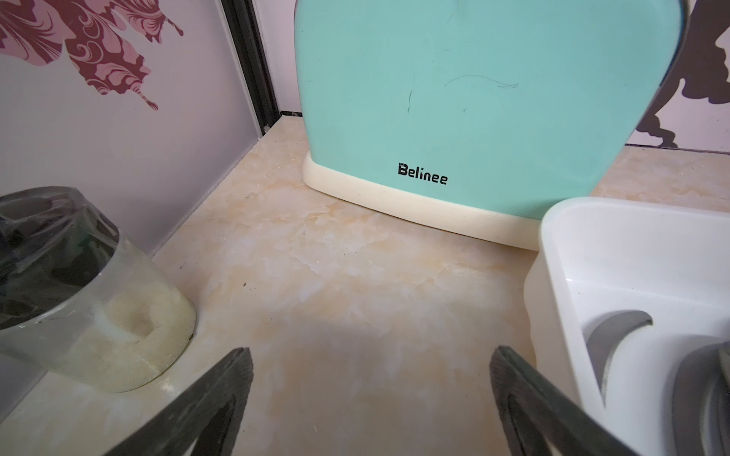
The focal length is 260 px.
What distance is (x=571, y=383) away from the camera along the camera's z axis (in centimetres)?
10.6

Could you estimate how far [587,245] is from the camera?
7.20 inches

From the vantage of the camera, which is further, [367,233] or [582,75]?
[367,233]

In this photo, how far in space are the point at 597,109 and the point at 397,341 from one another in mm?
185

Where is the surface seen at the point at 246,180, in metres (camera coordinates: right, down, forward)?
(-0.144, -0.042, 0.305)

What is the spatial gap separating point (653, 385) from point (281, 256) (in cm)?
27.4

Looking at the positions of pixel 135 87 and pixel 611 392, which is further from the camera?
pixel 135 87

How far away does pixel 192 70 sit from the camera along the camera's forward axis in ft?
1.044

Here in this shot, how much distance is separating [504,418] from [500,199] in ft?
0.500

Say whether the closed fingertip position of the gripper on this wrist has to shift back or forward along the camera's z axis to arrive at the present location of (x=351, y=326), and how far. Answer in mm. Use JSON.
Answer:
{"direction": "forward", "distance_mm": 92}

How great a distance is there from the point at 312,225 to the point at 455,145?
0.486ft

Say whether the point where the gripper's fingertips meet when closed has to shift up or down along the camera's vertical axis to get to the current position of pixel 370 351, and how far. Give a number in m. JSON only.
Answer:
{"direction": "down", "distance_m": 0.036}

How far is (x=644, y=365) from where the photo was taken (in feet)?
0.551

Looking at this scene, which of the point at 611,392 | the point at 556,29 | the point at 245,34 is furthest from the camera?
the point at 245,34

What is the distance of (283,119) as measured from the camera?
419mm

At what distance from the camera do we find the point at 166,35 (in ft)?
0.926

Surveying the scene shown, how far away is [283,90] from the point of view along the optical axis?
437 mm

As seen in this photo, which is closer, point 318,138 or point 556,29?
point 556,29

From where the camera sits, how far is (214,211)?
0.268 meters

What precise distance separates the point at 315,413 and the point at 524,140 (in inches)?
8.27

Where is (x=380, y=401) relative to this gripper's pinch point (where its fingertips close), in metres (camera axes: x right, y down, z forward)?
(0.008, 0.056, 0.062)

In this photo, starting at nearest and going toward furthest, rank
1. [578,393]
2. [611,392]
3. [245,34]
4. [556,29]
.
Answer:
[578,393], [556,29], [611,392], [245,34]

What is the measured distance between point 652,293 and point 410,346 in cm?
18.8

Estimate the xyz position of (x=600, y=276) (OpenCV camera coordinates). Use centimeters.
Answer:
(17.7, 4.2, 19.4)

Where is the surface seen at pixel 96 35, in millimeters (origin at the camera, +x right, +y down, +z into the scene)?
(-240, -151, 225)

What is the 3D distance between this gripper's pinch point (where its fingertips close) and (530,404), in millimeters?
52

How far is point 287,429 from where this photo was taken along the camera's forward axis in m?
0.148
